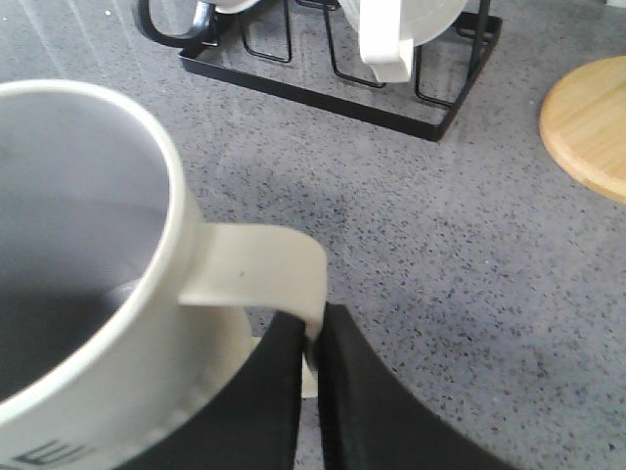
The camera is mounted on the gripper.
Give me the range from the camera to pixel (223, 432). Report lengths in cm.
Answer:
Roughly 6.5 centimetres.
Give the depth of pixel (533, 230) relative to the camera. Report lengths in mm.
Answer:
It's 276 millimetres away.
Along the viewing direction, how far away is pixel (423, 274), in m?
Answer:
Close to 0.268 metres.
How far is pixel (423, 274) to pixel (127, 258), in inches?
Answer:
My estimate is 6.6 inches.
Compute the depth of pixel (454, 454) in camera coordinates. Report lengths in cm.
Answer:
About 5.6 centimetres.
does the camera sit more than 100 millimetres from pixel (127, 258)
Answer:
yes
